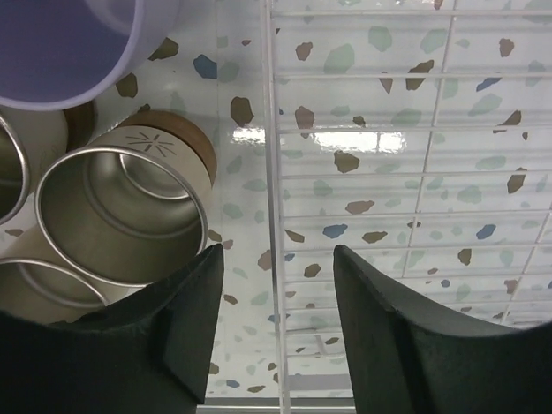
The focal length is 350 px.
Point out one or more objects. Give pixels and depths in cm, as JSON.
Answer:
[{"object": "dish rack", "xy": [272, 127], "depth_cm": 22.4}]

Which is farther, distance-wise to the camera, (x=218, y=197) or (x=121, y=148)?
(x=218, y=197)

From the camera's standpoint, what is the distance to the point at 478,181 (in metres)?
0.25

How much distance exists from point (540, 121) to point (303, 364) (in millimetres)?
287

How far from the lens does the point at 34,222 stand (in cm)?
25.4

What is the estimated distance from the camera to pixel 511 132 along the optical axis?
0.23 m

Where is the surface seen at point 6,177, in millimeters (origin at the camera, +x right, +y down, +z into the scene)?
(-150, -16, 193)

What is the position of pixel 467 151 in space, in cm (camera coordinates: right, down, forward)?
(13.2, -3.8, 23.6)

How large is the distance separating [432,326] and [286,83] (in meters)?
0.18

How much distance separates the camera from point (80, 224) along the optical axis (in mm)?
182

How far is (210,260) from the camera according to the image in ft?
0.42

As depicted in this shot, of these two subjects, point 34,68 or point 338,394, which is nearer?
point 34,68

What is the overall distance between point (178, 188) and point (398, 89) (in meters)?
0.16

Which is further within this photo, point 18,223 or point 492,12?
point 18,223

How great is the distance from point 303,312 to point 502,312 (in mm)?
187

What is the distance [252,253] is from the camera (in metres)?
0.27

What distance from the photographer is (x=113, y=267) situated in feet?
0.61

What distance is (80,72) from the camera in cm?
13.7
